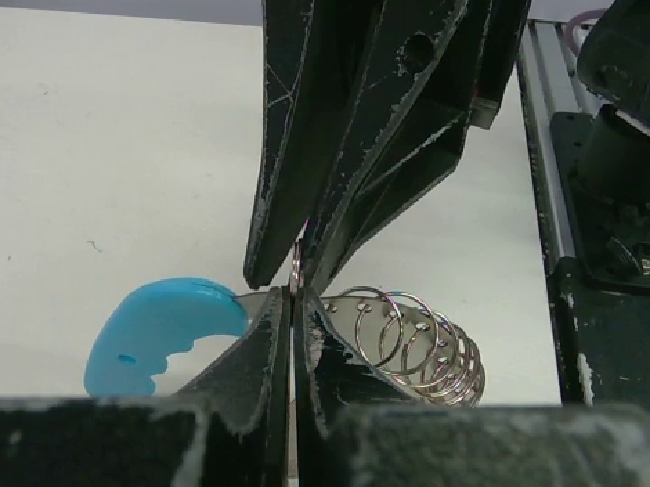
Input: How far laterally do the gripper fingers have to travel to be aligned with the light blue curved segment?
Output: Left 39 mm
